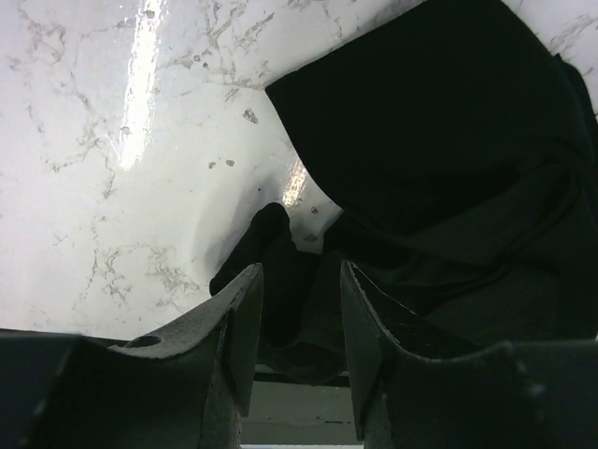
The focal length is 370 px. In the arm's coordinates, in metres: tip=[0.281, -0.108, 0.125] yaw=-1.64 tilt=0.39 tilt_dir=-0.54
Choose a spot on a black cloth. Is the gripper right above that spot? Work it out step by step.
Black cloth: at (441, 126)
Spot straight below the gripper: (271, 167)
Error right in the image ~ 0.102 m
Error up in the image ~ 0.030 m
Image right, in the arm's axes = (cos(yaw), sin(yaw)) = (cos(-1.64), sin(-1.64)) = (-0.069, -0.998)
Image up, in the arm's axes = (-sin(yaw), cos(yaw)) = (0.998, -0.069)
Move = error right * image right + error up * image up = 0.102 * (-0.069, -0.998) + 0.030 * (0.998, -0.069) = (0.023, -0.104) m
Target = tip + move = (0.281, -0.108) + (0.023, -0.104) = (0.304, -0.212) m
Length of the move = sqrt(0.023**2 + (-0.104)**2) = 0.107 m
Lined up (within 0.02 m)? 0.107 >= 0.02, so no
